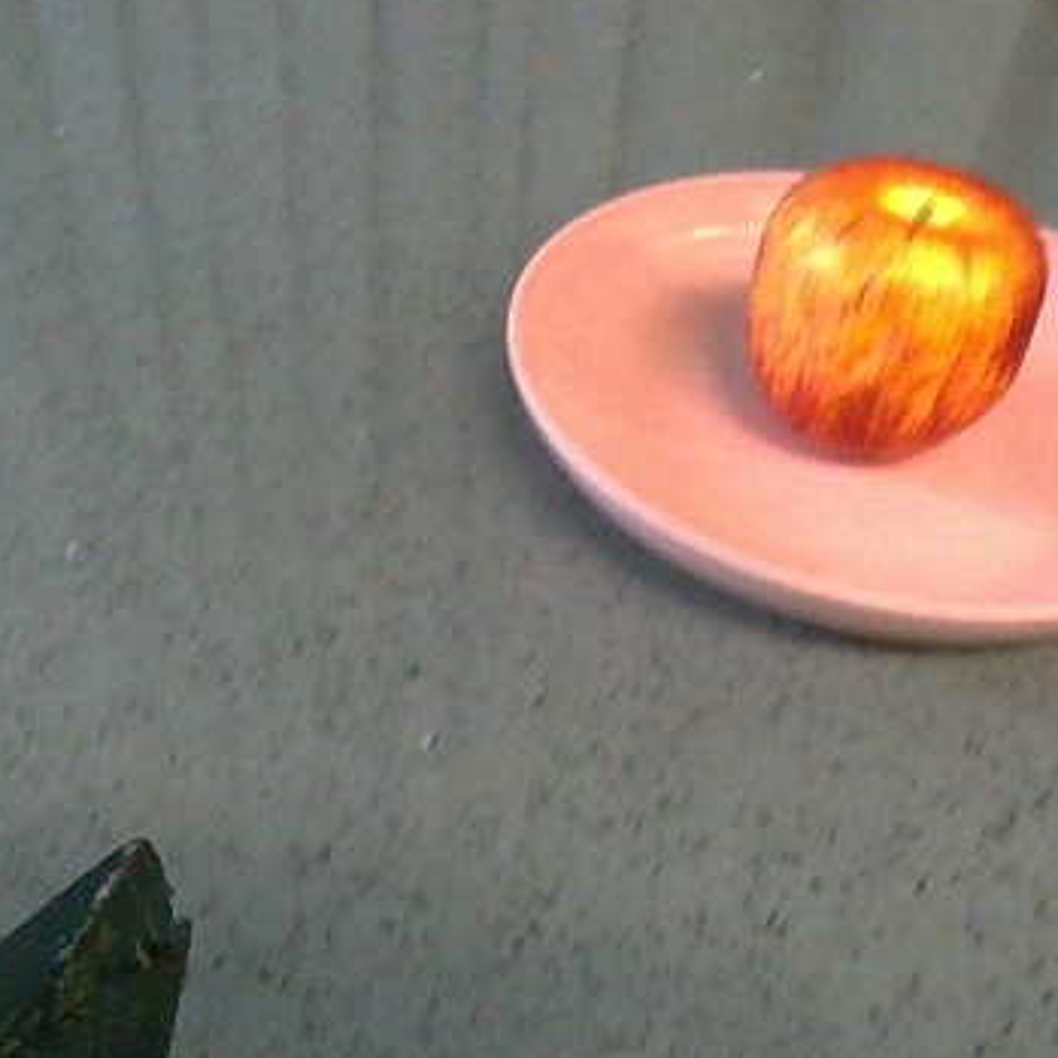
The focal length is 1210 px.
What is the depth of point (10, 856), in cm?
22.1
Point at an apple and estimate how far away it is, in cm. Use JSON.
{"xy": [901, 268], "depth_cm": 26.9}
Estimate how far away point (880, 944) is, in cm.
21.9
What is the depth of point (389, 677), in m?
0.257
